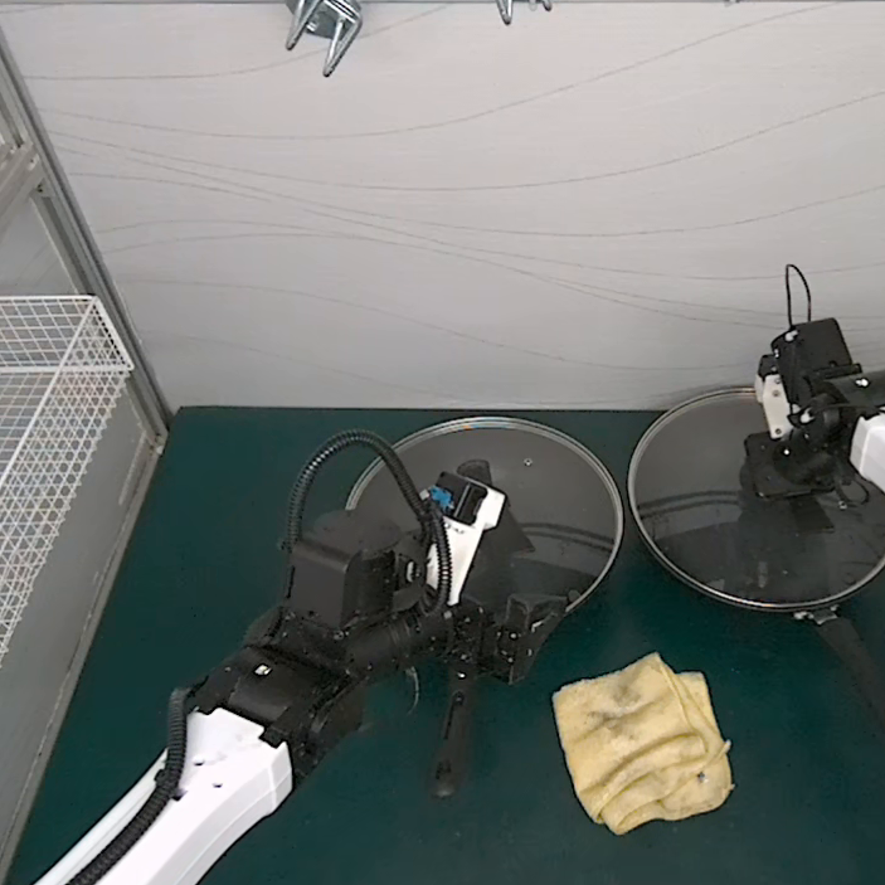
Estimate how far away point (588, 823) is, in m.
0.879
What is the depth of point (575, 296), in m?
1.138
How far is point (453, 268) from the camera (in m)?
1.103
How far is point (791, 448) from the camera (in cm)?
85.9
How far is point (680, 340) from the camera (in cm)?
123.3
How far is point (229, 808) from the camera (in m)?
0.504
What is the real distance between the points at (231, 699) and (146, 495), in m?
0.711
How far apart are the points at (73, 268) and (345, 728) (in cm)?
73.8
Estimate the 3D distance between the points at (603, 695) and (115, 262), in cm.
75.6
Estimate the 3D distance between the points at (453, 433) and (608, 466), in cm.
19.0
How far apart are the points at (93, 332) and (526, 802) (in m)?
0.578
